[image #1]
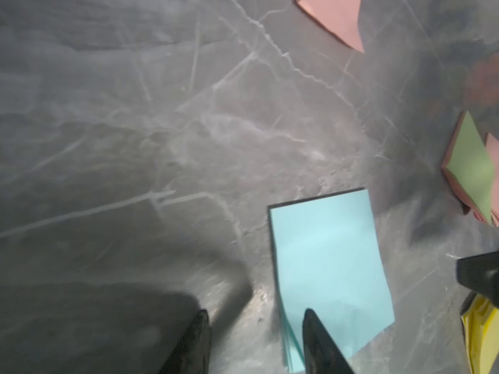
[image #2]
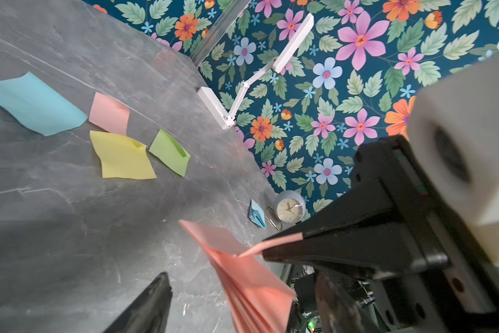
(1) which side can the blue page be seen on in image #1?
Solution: Right.
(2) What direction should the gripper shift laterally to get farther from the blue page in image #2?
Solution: Right.
